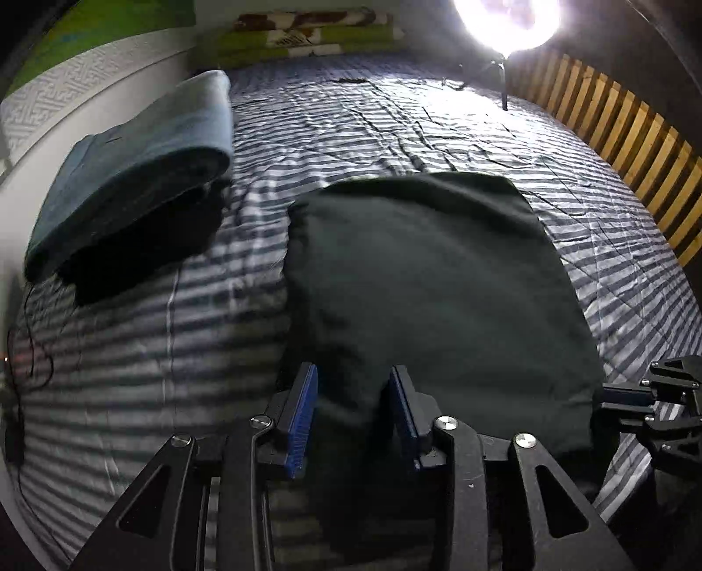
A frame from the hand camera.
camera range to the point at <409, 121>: 39 centimetres
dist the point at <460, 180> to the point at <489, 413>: 20 centimetres
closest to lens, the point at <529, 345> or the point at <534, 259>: the point at <529, 345>
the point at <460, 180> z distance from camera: 23 centimetres
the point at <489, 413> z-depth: 14 centimetres
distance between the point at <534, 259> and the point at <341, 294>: 17 centimetres
